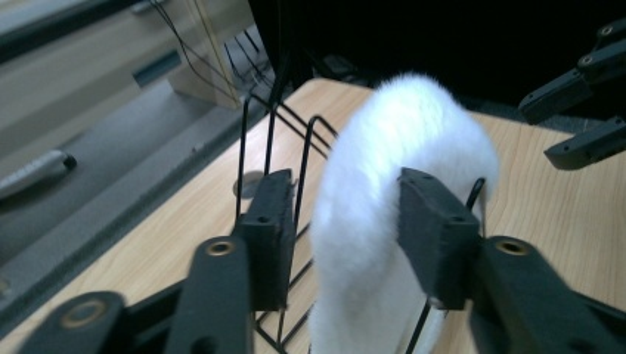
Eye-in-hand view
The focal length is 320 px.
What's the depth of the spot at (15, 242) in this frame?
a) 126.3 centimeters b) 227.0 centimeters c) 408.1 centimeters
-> a)
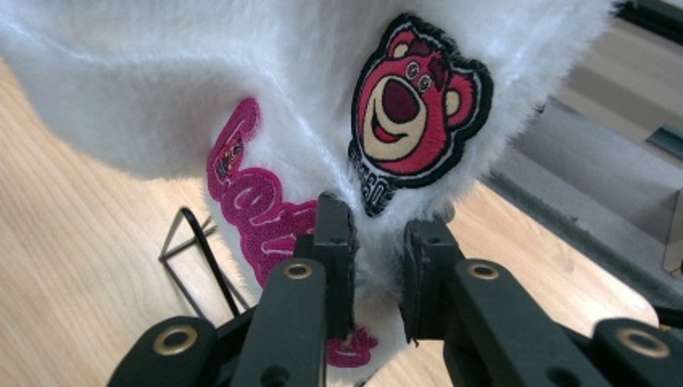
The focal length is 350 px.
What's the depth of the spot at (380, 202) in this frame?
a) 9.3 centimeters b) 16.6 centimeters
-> a)
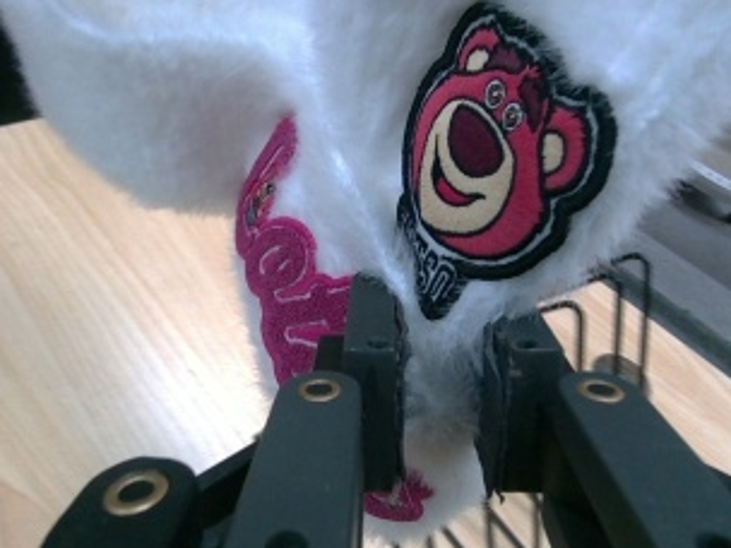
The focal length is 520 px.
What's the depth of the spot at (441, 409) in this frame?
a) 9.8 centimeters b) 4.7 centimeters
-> a)
